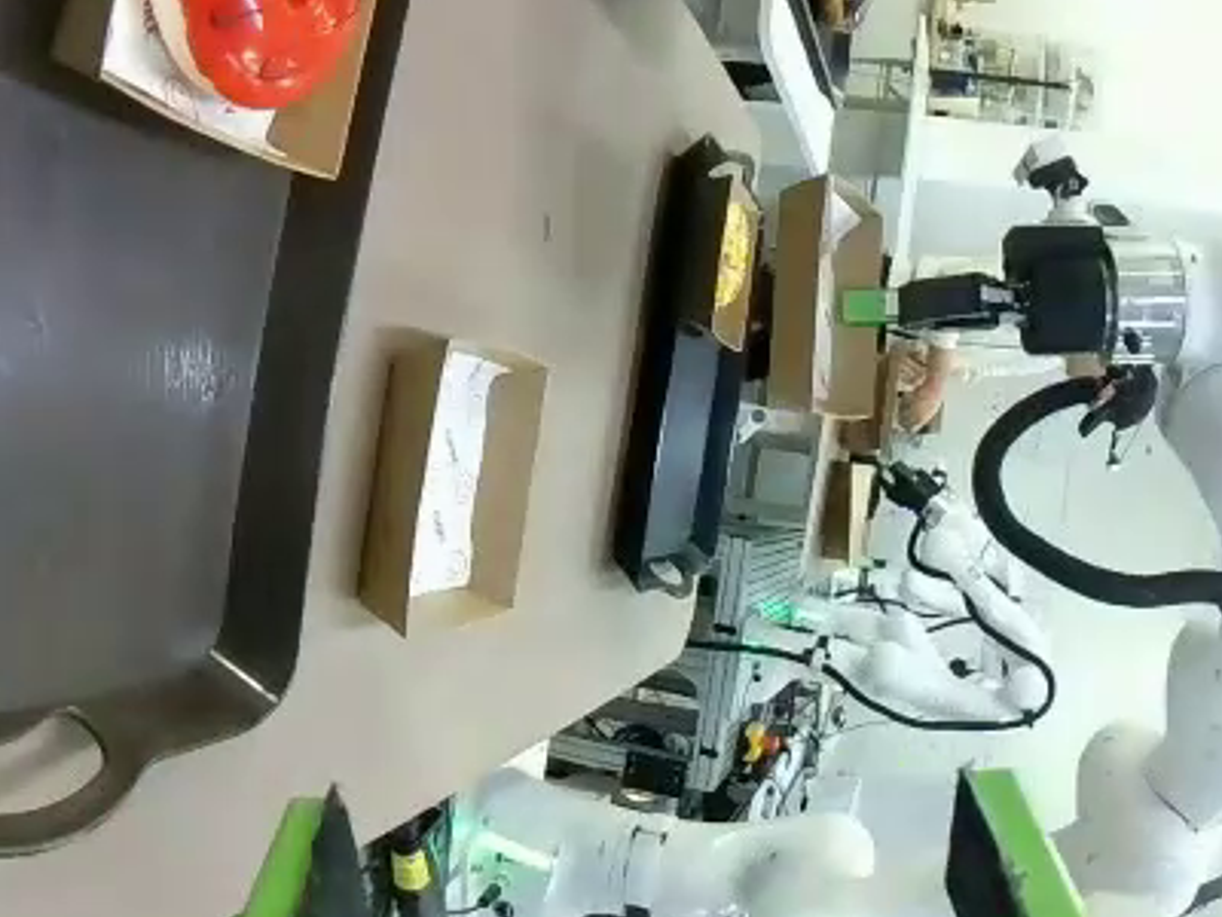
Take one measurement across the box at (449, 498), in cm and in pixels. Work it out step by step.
True span ≈ 15.4 cm
Endpoints: (429, 628), (473, 344)
Span in the image = √((473 - 429)² + (628 - 344)²) = 287 px
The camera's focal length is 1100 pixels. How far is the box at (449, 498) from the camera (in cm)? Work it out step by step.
Distance from the camera = focal length · true span / span in the image = 1100 · 15.4 / 287 = 59.0 cm
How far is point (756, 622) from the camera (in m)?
2.748
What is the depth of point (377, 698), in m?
0.535
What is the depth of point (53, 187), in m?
0.285
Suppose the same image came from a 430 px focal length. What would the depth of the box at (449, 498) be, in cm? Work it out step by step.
Distance from the camera = focal length · true span / span in the image = 430 · 15.4 / 287 = 23.1 cm
